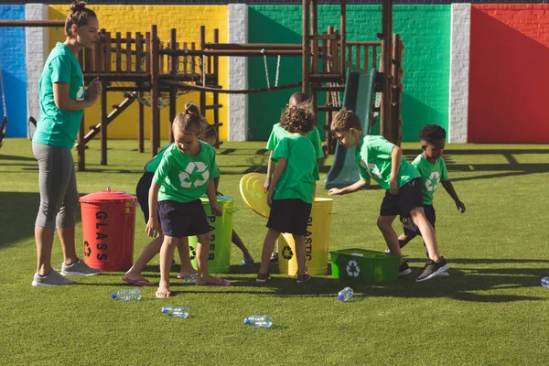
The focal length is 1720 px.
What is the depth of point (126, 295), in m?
10.625
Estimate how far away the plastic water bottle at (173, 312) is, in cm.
973.4
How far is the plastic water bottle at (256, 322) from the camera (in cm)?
934.4
